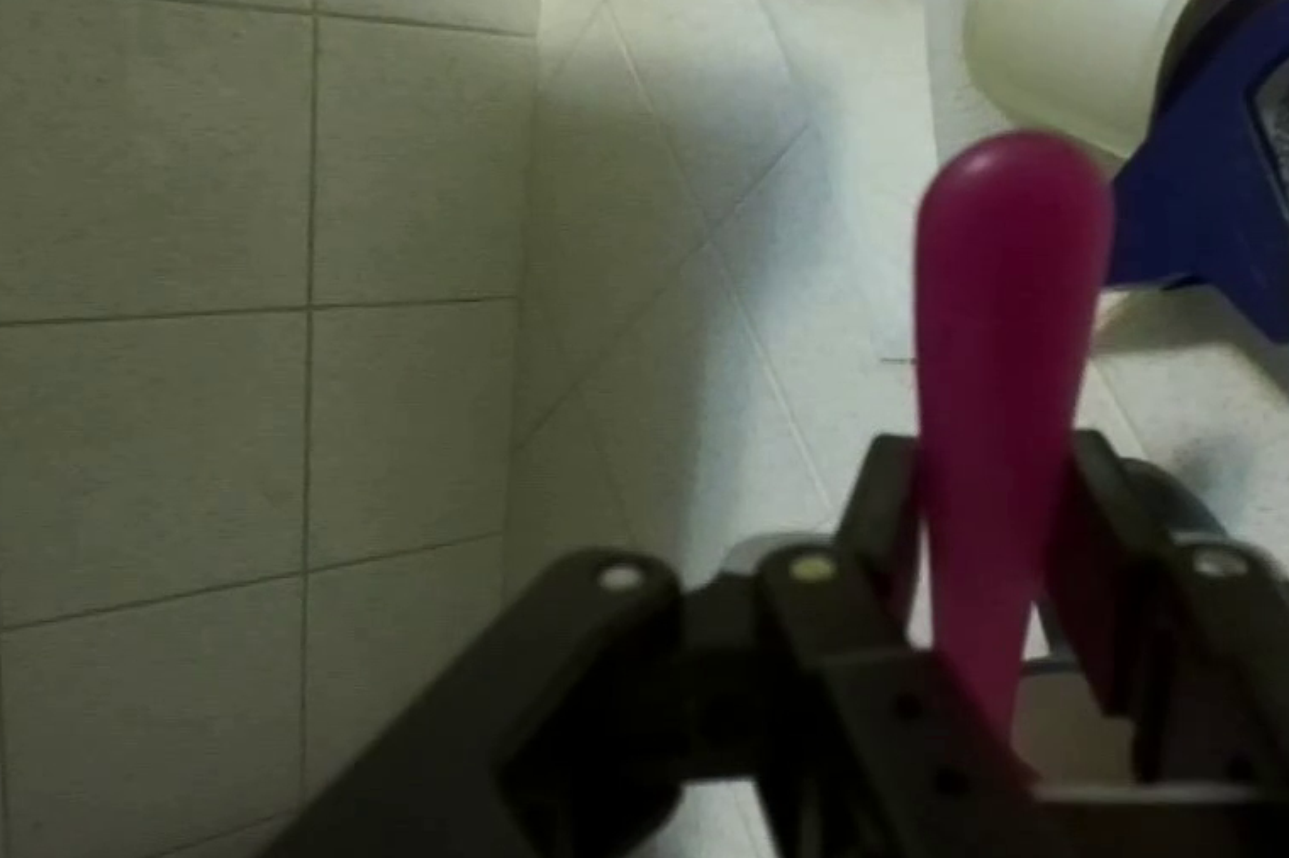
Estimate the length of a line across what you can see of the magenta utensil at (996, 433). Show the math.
Physical span ≈ 1.9 cm
Opposite edges: (917, 419), (1071, 447)
Span in the image = √((1071 - 917)² + (447 - 419)²) = 157 px
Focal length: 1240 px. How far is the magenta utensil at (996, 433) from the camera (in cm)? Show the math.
Distance = focal length × physical span / span in the image = 1240 × 1.9 / 157 = 15.0 cm
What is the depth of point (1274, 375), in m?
0.290
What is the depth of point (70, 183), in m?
0.408
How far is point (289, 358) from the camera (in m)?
0.475
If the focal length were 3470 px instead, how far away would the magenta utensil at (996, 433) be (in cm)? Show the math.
Distance = focal length × physical span / span in the image = 3470 × 1.9 / 157 = 42.0 cm
